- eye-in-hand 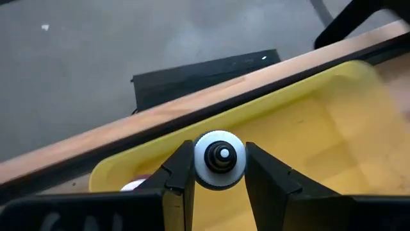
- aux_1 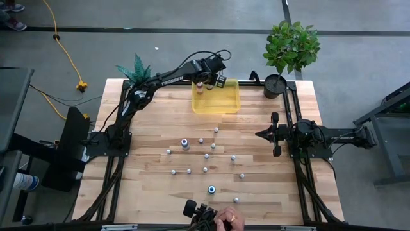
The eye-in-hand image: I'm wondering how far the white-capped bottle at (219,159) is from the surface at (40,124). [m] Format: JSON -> {"result_m": 1.322}
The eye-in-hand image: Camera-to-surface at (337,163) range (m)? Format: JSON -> {"result_m": 0.226}
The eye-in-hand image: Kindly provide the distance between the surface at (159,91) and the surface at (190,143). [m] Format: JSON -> {"result_m": 0.521}
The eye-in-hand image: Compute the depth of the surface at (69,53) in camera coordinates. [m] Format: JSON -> {"result_m": 1.168}
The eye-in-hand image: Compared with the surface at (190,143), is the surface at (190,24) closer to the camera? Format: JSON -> {"result": false}
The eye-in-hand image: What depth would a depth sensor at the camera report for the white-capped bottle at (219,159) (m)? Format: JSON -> {"result_m": 0.098}
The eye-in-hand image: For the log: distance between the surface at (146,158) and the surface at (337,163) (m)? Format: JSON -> {"result_m": 0.205}
